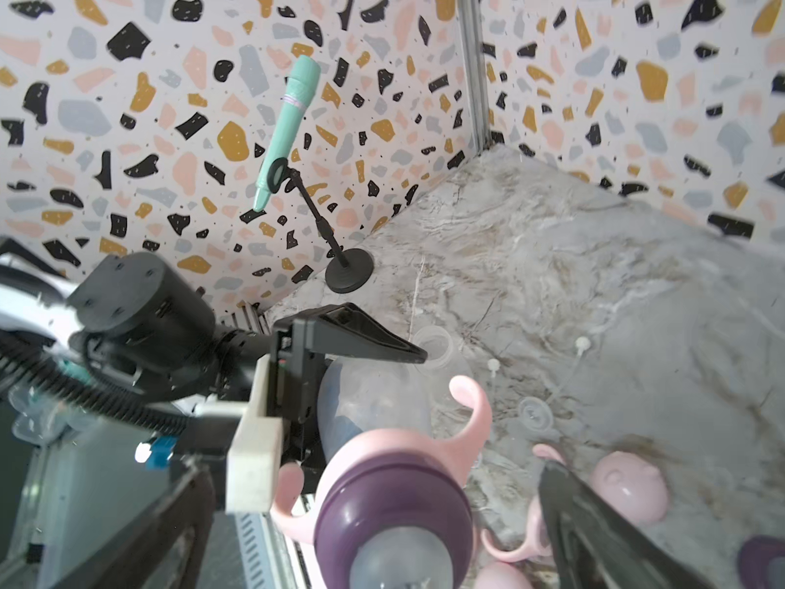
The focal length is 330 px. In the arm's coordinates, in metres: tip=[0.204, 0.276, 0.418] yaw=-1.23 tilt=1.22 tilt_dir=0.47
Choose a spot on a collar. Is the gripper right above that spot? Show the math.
Collar: at (391, 510)
Where the gripper would land: (407, 505)
Error right in the picture: about -0.006 m
Error up in the picture: about -0.001 m
Picture right, in the arm's axes = (cos(yaw), sin(yaw)) = (cos(-1.23), sin(-1.23)) = (0.334, -0.942)
Picture up, in the arm's axes = (-sin(yaw), cos(yaw)) = (0.942, 0.334)
Move = error right * picture right + error up * picture up = -0.006 * (0.334, -0.942) + (-0.001) * (0.942, 0.334) = (-0.003, 0.005) m
New position = tip + move = (0.204, 0.276) + (-0.003, 0.005) = (0.201, 0.281) m
Distance to move = sqrt((-0.003)^2 + 0.005^2) = 0.006 m
Lined up (within 0.02 m)? 0.006 < 0.02, so yes
